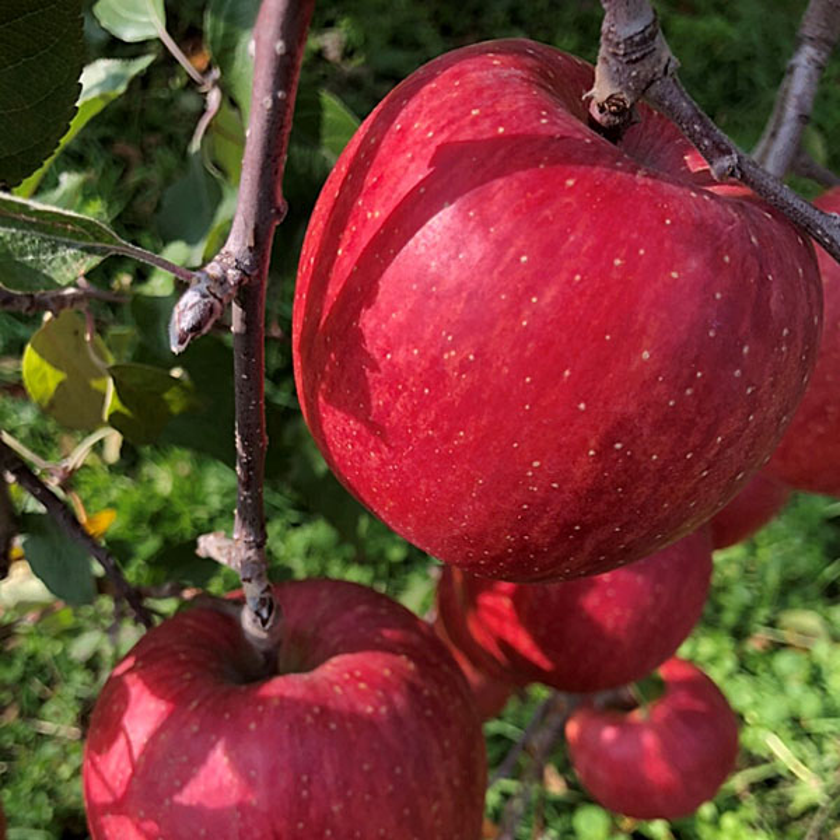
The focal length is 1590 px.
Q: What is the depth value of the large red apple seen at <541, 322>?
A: I'd estimate 24.6 cm.
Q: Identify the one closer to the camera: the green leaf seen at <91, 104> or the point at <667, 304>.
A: the point at <667, 304>
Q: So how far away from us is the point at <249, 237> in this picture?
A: Depth: 25.1 cm.
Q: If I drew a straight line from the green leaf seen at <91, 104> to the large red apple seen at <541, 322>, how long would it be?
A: Around 14.3 cm.
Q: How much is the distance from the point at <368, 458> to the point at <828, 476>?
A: That's roughly 13.2 cm.
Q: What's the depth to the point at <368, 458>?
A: 27.0 cm from the camera.
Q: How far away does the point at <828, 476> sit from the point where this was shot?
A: Somewhere near 35.6 cm.
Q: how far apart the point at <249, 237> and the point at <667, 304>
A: The distance is about 6.6 cm.
